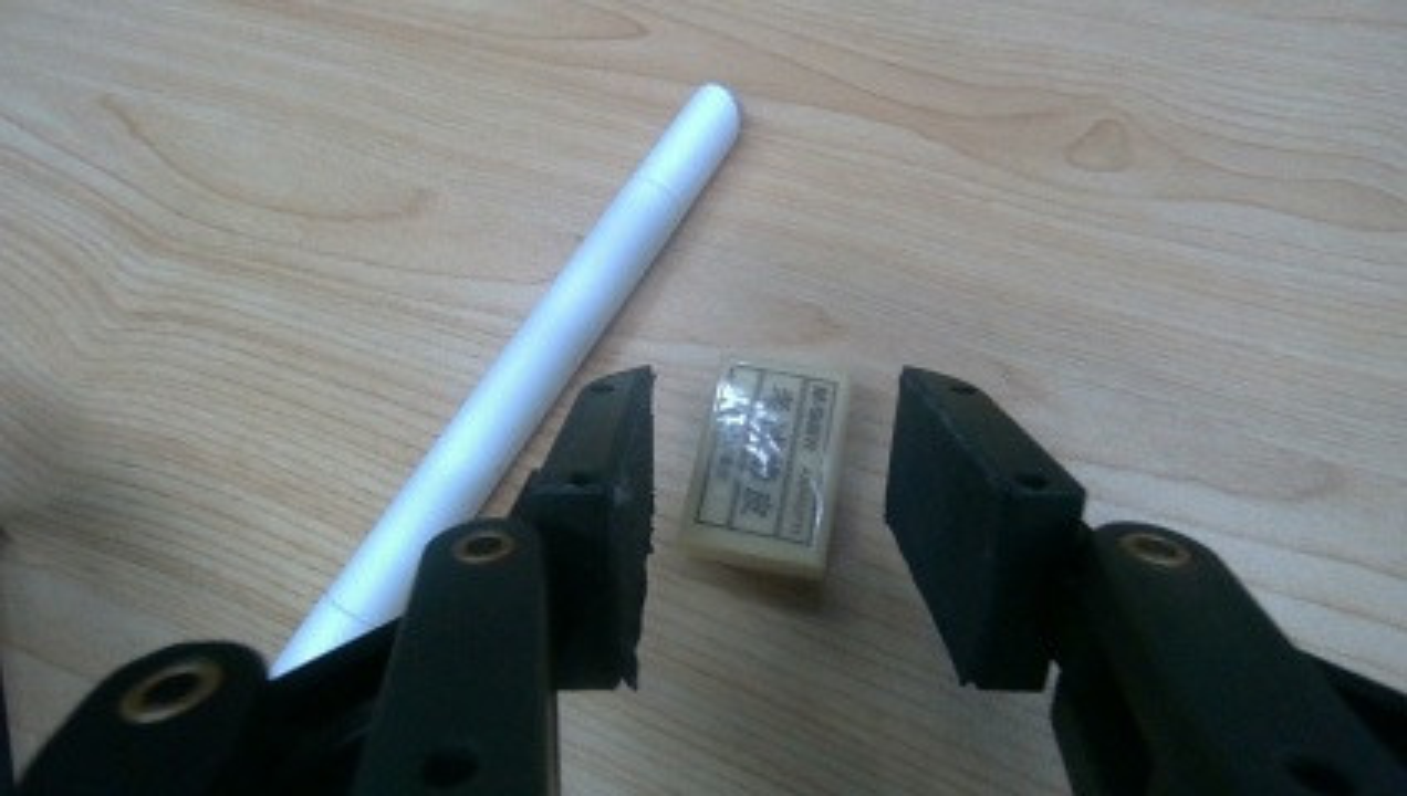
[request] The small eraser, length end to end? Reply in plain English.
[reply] A ruler laid along the small eraser would read about 3 centimetres.
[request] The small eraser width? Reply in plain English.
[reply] The small eraser measures 2 centimetres across.
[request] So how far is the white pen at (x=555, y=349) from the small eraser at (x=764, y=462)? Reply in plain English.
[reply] The 3D distance between the white pen and the small eraser comes to 4 centimetres.
